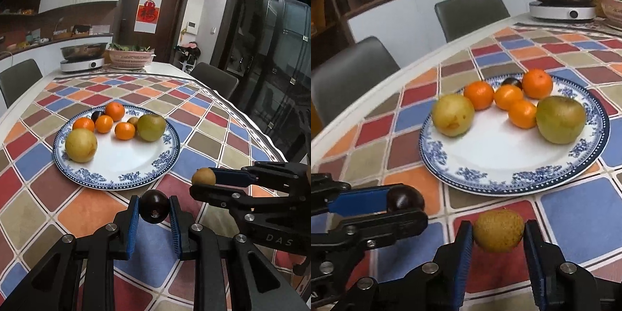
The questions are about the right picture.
**Question:** Check whether the width of the small brown-green kiwi @ column 499, row 230 is under 10 mm. True or false?
**Answer:** false

**Question:** camera to the plum @ column 404, row 199 distance pls
[mm] Number only.
**Answer:** 126

**Question:** Distance of the plum @ column 404, row 199 relative to the small brown-green kiwi @ column 499, row 230 (mm)? Number only.
**Answer:** 64

**Question:** What depth would a depth sensor at the camera report for the small brown-green kiwi @ column 499, row 230 (mm)? Number only.
**Answer:** 101

